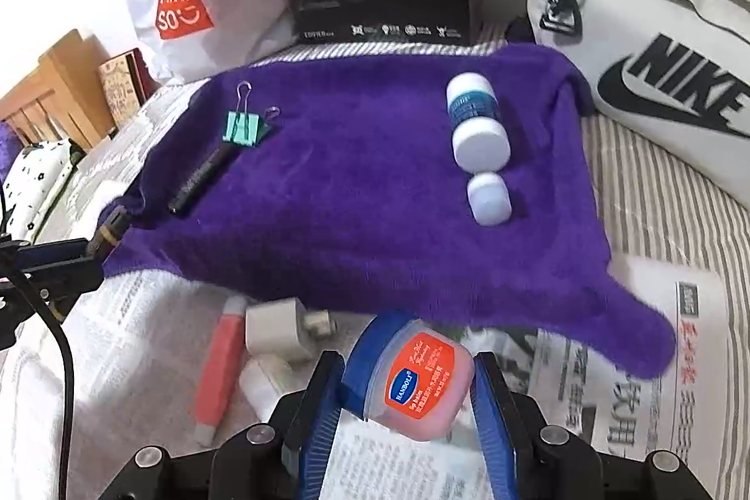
Query: If the wrist camera were aimed at the small white cap at x=488, y=190, which way should it pan to aim at the blue lid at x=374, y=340, left or right?
Result: left
Query: If a loop walks image rows from top to bottom, which of the small white cap at x=488, y=190 or the blue lid does it hit last?
Result: the blue lid
Query: Suppose someone exchanges the positions of the small white cap at x=488, y=190 and the blue lid; where would the blue lid sit relative to the small white cap at x=488, y=190 in the photo, right or left?
Result: right
Query: Which fits the blank to make this false, farther from or closer to: 'the blue lid is ___ the camera than the small white cap at x=488, y=190'?
Result: farther from
